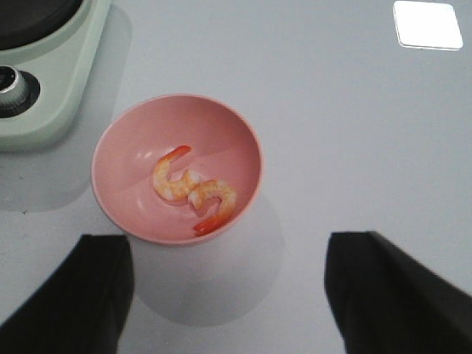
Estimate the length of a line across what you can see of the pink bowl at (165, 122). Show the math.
Physical size ≈ 13.3 cm
Opposite edges: (94, 154), (259, 184)
Apparent size = sqrt((259 - 94)^2 + (184 - 154)^2) = 168 px
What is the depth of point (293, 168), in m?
0.40
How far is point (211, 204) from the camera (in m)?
0.36
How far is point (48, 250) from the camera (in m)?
0.35
